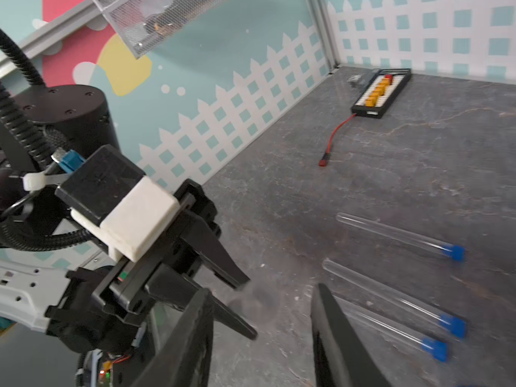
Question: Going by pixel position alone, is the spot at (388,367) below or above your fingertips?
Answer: below

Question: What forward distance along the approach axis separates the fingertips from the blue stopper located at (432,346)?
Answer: about 9.3 centimetres

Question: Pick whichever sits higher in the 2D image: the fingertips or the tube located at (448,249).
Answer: the tube located at (448,249)

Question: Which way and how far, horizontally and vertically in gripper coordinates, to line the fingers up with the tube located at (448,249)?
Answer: 22.8 centimetres to the right; 13.8 centimetres down

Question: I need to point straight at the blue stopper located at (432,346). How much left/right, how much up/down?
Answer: 17.6 centimetres to the right; 18.4 centimetres down

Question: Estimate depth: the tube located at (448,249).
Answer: about 30.9 centimetres

